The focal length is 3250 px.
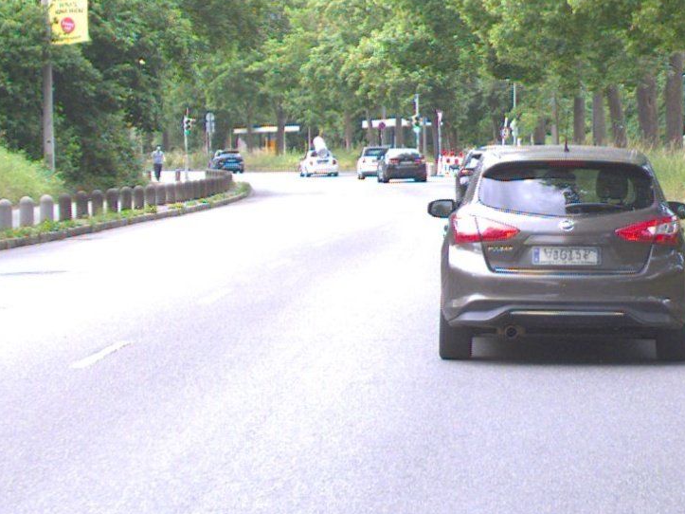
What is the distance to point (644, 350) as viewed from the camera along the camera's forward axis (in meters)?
23.8

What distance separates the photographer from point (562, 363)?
22.2 m

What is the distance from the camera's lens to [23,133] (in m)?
78.8

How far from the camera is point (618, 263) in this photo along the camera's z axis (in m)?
21.6

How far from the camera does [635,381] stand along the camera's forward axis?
68.4ft

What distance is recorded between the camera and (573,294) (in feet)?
70.7

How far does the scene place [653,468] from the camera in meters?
15.3

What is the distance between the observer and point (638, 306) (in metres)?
21.6
